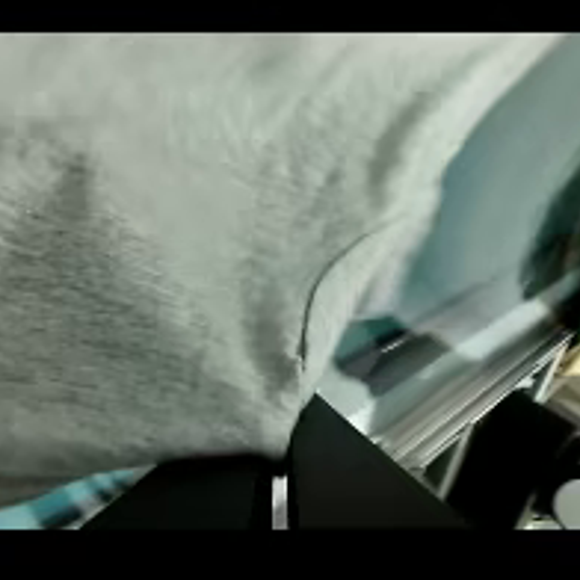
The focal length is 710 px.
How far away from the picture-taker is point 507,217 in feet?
1.75

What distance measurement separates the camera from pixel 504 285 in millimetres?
621

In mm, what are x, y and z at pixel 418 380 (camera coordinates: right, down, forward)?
(96, 67, 532)

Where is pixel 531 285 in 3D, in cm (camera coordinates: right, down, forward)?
(22.2, -0.4, 65.9)

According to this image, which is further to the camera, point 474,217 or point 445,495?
point 445,495

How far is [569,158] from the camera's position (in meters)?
0.56

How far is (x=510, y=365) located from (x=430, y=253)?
30.1 centimetres

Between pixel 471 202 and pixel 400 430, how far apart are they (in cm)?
20.5

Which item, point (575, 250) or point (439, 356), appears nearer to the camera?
point (439, 356)

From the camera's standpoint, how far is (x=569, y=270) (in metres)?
0.71

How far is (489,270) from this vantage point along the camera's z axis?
57.4 cm

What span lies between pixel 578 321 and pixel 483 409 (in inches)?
10.65

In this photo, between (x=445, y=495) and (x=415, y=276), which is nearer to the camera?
(x=415, y=276)

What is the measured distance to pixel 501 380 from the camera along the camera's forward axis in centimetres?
69.4

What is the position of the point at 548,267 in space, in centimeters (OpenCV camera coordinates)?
(24.7, -2.1, 68.2)

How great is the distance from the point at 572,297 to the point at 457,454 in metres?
0.24

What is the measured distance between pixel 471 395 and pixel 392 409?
0.17m

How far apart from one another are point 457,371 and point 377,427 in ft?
0.37

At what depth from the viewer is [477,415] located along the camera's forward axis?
25.51 inches

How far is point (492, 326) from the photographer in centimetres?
60.7

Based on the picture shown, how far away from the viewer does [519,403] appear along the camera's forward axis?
68.6cm
